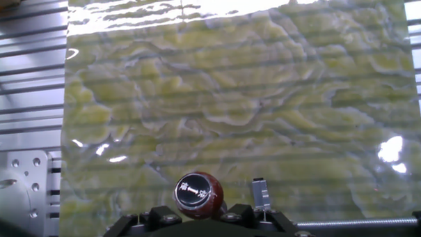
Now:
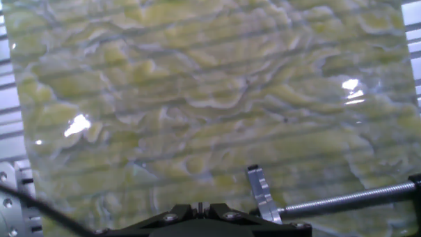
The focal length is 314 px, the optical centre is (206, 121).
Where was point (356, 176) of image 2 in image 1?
[358, 206]
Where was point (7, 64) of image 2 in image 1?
[61, 68]
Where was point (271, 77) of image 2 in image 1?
[283, 101]
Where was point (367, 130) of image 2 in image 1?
[371, 161]
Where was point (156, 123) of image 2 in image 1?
[174, 131]
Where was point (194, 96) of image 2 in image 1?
[211, 111]
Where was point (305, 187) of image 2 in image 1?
[306, 210]
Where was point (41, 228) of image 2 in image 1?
[58, 215]
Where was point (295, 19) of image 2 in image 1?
[310, 54]
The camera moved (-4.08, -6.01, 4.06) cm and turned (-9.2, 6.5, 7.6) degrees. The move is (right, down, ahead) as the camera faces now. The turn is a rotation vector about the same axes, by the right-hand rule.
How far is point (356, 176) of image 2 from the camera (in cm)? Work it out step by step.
Match in image 1: (358, 206)
Lens distortion: small
Without the rotation = (358, 206) rotated by (9.2, -6.5, -7.6) degrees = (319, 134)
Shift in y = 134 − 176 = -42 px
Pixels from centre = 134 − 121 = 13 px
Depth = (focal length × move down − pixels from centre × move ahead) ÷ shift = (314 × (-6.01) − 13 × 4.06) ÷ (-42) = (-1887.14 − 52.78) ÷ (-42) = -1939.92 ÷ (-42) = 46.2 cm
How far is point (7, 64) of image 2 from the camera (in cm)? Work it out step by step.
Match in image 1: (61, 68)
Lens distortion: small
Without the rotation = (61, 68) rotated by (9.2, -6.5, -7.6) degrees = (-1, 34)
Shift in y = 34 − 64 = -30 px
Pixels from centre = 34 − 121 = -87 px
Depth = (focal length × move down − pixels from centre × move ahead) ÷ shift = (314 × (-6.01) − (-87) × 4.06) ÷ (-30) = (-1887.14 − (-353.22)) ÷ (-30) = -1533.92 ÷ (-30) = 51.1 cm
